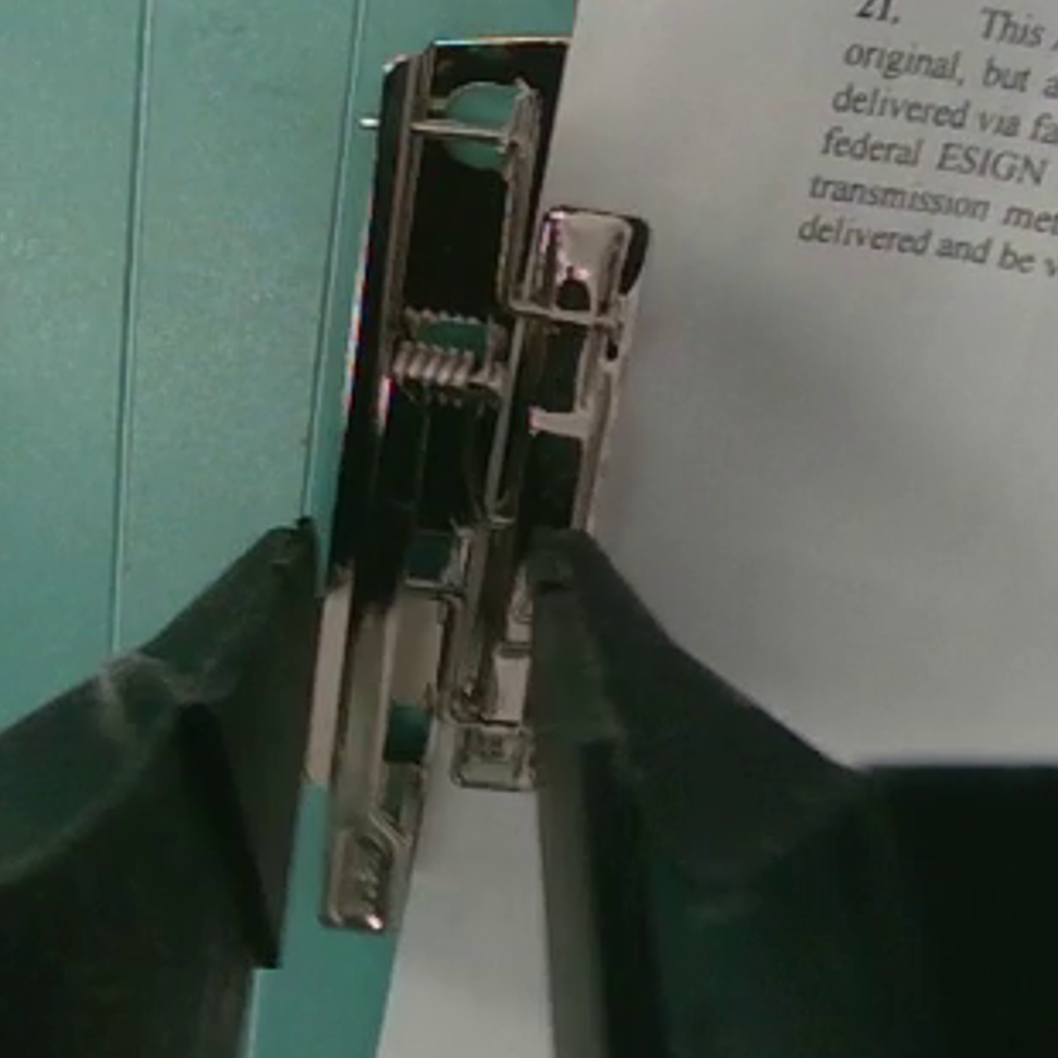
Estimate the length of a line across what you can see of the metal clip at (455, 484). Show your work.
Physical span ≈ 2.5 cm
Edges: (344, 471), (588, 501)
Span in the image = √((588 − 344)² + (501 − 471)²) = 246 px
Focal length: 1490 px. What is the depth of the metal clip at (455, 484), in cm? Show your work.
Distance from the camera = focal length × physical span / span in the image = 1490 × 2.5 / 246 = 15.1 cm
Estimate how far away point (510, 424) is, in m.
0.15
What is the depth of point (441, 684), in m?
0.16
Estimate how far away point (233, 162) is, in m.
0.16
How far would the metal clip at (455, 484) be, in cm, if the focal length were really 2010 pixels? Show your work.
Distance from the camera = focal length × physical span / span in the image = 2010 × 2.5 / 246 = 20.4 cm
